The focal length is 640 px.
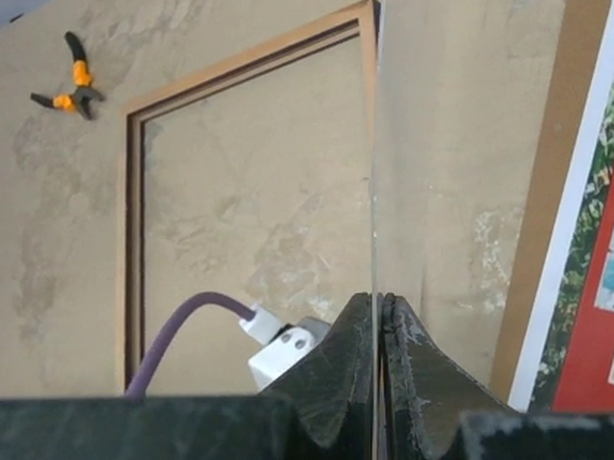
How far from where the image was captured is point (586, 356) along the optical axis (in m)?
0.402

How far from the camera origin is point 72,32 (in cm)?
84.9

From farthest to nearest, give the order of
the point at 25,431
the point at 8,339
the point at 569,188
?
1. the point at 8,339
2. the point at 569,188
3. the point at 25,431

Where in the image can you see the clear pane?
[386, 104]

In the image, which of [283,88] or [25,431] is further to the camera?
[283,88]

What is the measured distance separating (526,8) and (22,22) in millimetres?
748

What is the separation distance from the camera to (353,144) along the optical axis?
21.53 inches

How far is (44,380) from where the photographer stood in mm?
778

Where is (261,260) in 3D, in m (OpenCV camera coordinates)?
(-0.039, 0.027, 0.596)

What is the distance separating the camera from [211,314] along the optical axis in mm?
624

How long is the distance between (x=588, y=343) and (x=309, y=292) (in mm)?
238

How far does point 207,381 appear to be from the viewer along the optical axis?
618 mm

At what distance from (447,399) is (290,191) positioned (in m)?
0.505

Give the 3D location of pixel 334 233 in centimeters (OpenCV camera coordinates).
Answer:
(2.5, 0.3, 54.7)

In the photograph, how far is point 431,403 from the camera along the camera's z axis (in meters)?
0.081

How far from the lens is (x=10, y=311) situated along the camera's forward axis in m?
0.843

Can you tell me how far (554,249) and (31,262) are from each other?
0.647m

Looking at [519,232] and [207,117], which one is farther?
[207,117]
